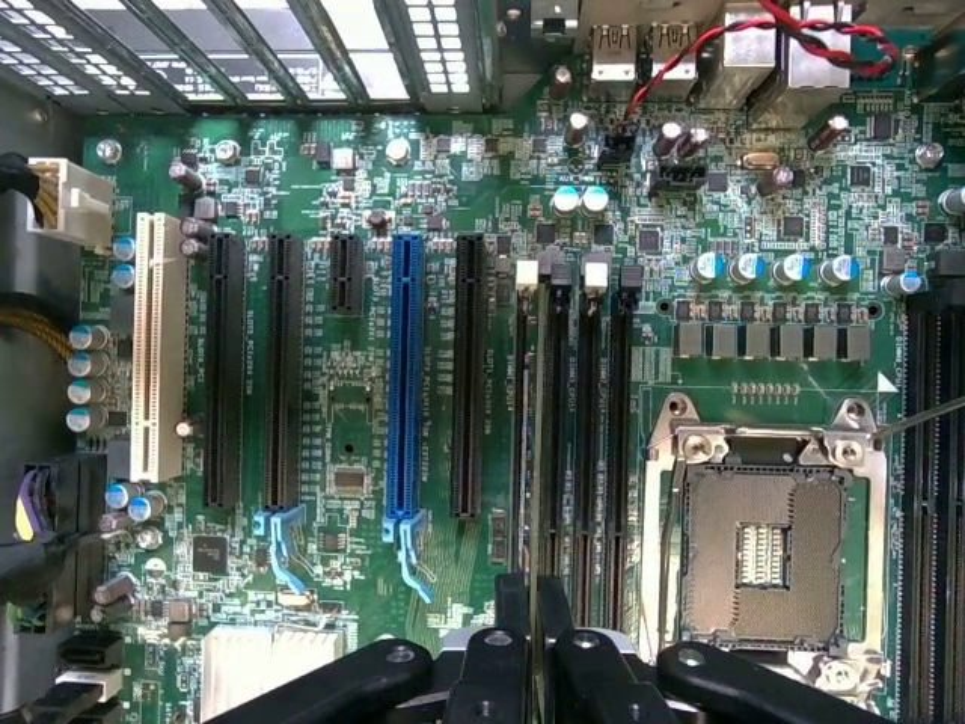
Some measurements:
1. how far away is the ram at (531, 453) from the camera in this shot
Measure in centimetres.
19.4
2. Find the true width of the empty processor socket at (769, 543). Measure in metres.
0.049
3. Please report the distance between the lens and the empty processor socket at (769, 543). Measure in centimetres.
19.0
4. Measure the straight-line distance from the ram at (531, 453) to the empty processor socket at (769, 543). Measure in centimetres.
8.2
